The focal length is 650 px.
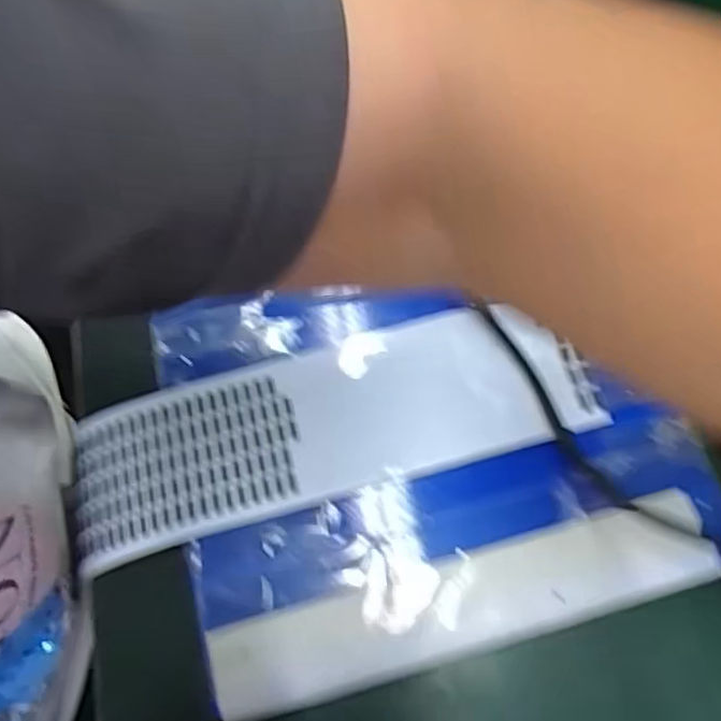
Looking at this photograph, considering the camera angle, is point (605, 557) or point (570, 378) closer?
point (605, 557)

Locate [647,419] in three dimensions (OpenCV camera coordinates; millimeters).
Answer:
(117, 24, 267)

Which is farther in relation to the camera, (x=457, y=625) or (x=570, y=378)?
(x=570, y=378)

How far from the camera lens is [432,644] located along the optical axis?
0.24m

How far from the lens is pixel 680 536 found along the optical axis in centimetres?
24.7

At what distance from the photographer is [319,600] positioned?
249 millimetres

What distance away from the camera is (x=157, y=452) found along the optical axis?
0.27m

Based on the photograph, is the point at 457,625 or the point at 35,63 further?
the point at 457,625

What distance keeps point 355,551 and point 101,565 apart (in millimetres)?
103

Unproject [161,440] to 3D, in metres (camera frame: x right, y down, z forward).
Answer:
(-0.084, 0.034, 0.275)

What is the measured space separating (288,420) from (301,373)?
22 millimetres

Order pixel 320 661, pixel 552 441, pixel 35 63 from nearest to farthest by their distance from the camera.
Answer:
pixel 35 63
pixel 320 661
pixel 552 441

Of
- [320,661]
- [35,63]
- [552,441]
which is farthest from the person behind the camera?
[552,441]

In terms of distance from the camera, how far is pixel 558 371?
274 mm

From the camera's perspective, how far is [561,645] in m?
0.24

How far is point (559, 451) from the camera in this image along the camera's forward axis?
0.858ft

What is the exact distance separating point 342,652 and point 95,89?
0.20 metres

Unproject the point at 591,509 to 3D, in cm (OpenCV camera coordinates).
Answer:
(9.0, 5.8, 25.4)

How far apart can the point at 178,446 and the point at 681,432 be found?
20.7 centimetres

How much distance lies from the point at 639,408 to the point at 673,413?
0.01 m

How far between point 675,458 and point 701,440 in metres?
0.01

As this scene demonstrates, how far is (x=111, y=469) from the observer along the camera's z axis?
0.28m

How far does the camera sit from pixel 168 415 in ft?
0.92
